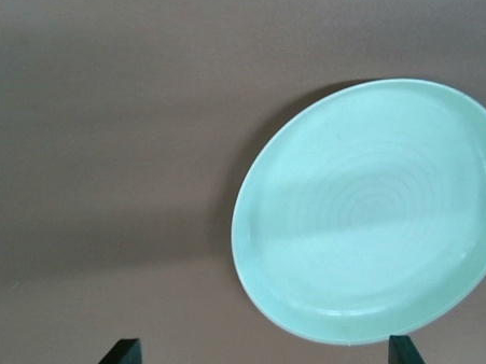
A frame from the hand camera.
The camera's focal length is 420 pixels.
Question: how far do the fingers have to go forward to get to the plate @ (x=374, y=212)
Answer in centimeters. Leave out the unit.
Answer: 11.5

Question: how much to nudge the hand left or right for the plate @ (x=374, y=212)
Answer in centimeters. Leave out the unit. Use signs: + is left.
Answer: -6.4

